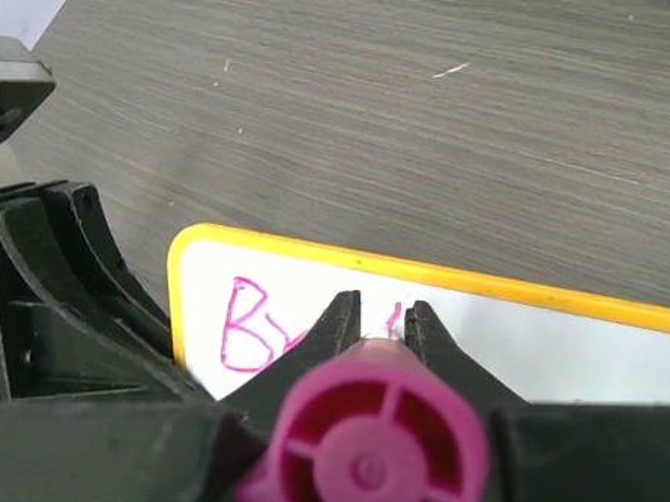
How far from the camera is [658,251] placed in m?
0.283

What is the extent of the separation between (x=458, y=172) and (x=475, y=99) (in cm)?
5.0

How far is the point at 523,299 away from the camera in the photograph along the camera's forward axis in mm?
167

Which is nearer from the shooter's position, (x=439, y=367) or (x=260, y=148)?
(x=439, y=367)

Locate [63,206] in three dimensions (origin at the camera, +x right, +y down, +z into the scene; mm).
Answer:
(-113, -19, 257)

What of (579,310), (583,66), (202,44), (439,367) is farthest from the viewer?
(202,44)

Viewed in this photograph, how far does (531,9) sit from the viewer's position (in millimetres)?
363

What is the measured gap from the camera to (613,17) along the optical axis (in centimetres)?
33.6

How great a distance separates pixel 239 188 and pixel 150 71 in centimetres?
15.9

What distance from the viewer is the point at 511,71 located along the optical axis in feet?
1.161

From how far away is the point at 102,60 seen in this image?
0.530 m

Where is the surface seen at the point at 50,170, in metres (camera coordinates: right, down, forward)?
(-0.234, -0.067, 0.507)

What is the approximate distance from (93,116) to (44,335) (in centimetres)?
32.1

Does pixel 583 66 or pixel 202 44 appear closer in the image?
pixel 583 66

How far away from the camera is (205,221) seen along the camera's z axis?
41.7 cm

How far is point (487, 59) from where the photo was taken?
14.34 inches

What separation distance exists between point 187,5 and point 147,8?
0.145 feet

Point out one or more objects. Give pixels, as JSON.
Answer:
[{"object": "marker", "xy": [368, 460]}]
